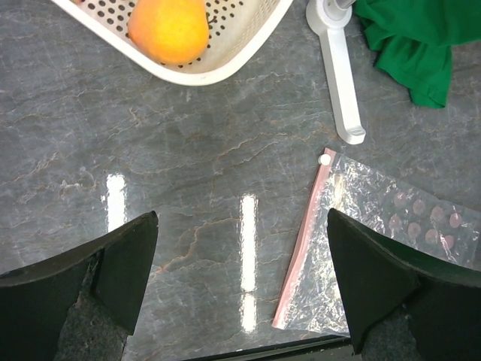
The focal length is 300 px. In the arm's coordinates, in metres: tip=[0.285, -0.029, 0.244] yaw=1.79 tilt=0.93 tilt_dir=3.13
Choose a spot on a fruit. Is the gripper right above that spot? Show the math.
Fruit: at (169, 29)
Where the gripper would land: (191, 199)
Gap right in the image ≈ -0.029 m
Gap up in the image ≈ 0.171 m
Image right, in the arm's axes = (cos(yaw), sin(yaw)) = (cos(1.79), sin(1.79)) = (-0.217, 0.976)
Image up, in the arm's axes = (-sin(yaw), cos(yaw)) = (-0.976, -0.217)
Move = gap right × image right + gap up × image up = -0.029 × (-0.217, 0.976) + 0.171 × (-0.976, -0.217) = (-0.161, -0.065) m
New position = tip + move = (0.285, -0.029) + (-0.161, -0.065) = (0.124, -0.094) m
Distance to move = √((-0.161)² + (-0.065)²) = 0.174 m
Lined up (within 0.02 m)? 0.174 ≥ 0.02, so no
